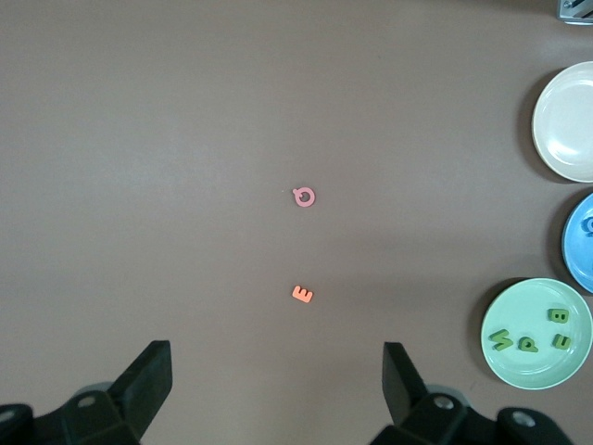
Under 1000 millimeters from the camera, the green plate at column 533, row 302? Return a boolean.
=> True
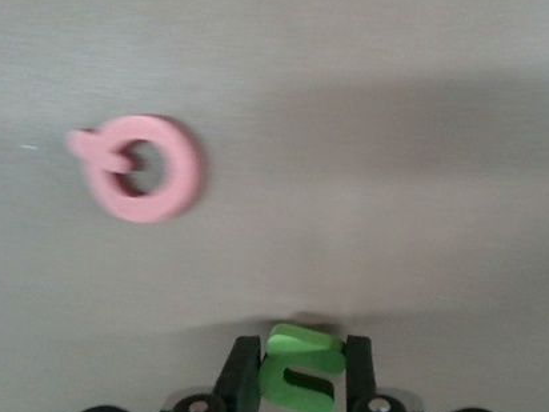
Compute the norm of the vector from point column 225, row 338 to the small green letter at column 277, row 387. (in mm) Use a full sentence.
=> The distance separating point column 225, row 338 and the small green letter at column 277, row 387 is roughly 30 millimeters.
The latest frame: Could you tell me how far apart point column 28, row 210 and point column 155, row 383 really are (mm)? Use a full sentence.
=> Point column 28, row 210 and point column 155, row 383 sit about 71 millimeters from each other.
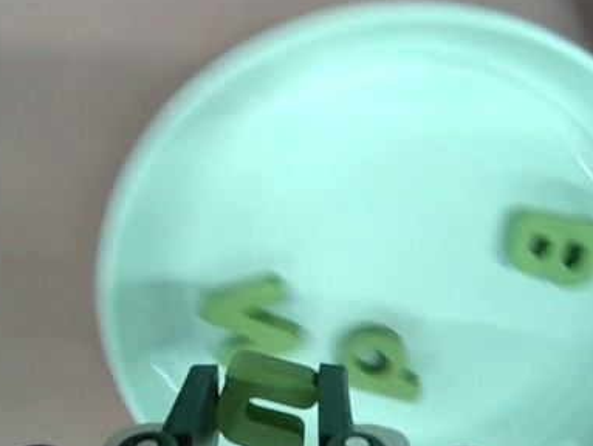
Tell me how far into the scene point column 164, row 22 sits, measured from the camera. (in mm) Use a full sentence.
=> The range from the camera to point column 164, row 22 is 200 millimeters.
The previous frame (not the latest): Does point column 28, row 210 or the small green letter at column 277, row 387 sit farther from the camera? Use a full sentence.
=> Checking point column 28, row 210 against the small green letter at column 277, row 387, the farther from the camera turns out to be point column 28, row 210.
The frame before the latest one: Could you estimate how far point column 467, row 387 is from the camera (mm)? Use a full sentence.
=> Measured from the camera, point column 467, row 387 is 168 millimeters away.
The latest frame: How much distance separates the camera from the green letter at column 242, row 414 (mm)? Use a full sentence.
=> Relative to the camera, the green letter at column 242, row 414 sits at a depth of 154 millimeters.
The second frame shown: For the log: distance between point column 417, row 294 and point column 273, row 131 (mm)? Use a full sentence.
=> The estimated distance from point column 273, row 131 to point column 417, row 294 is 70 millimeters.
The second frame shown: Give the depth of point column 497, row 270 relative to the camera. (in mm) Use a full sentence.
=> The distance between the lens and point column 497, row 270 is 159 millimeters.
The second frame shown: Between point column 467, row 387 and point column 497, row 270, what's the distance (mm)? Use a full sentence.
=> Point column 467, row 387 and point column 497, row 270 sit about 42 millimeters from each other.
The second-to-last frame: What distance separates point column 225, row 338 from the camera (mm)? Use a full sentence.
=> Looking through the camera, point column 225, row 338 is about 176 millimeters away.
